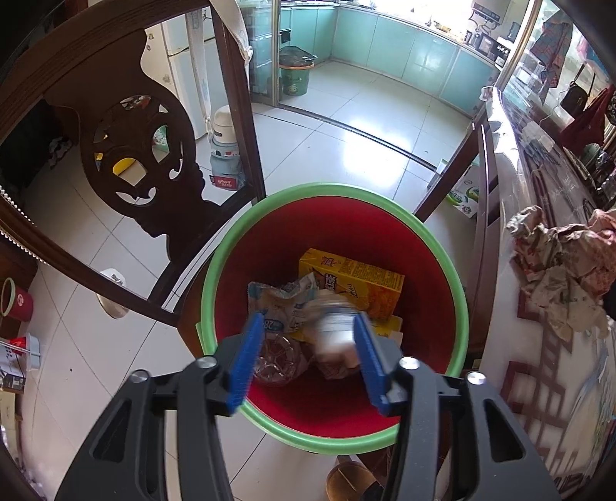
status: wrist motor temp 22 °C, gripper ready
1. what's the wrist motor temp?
The wrist motor temperature is 22 °C.
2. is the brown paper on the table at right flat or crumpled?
The brown paper on the table is crumpled.
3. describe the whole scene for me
The gripper is over a round tub with a red inside and a green rim, holding a yellow box and some plastic-wrapped items. Dark carved wooden chairs and a table surround it on a white tiled floor. A bright kitchen with pale green cabinets is in the background.
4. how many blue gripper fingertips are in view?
Two
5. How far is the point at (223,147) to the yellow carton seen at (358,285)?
35.3 centimeters
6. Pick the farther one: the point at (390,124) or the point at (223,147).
the point at (390,124)
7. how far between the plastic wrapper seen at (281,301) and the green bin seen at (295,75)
172.5 centimeters
